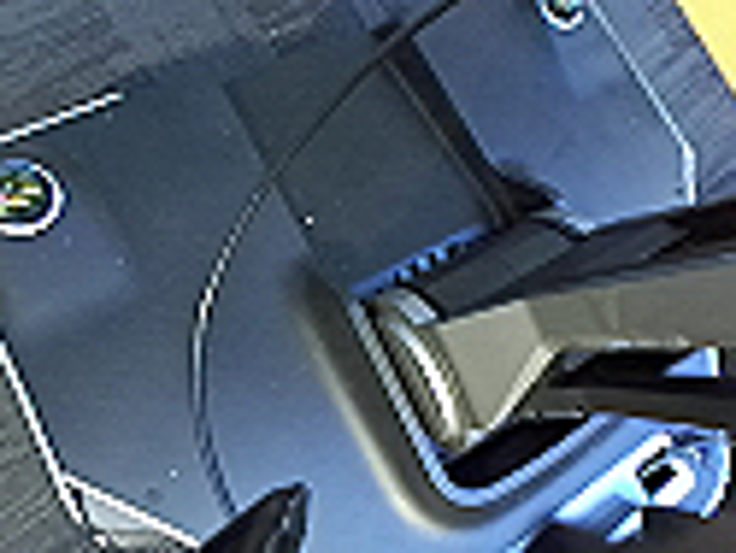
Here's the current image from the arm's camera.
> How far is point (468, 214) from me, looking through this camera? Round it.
51 centimeters
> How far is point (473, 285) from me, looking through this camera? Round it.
36 centimeters
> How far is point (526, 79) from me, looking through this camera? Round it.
54 centimeters
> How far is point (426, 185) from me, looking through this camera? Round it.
51 centimeters
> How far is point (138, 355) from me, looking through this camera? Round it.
38 centimeters
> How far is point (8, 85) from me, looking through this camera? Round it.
65 centimeters
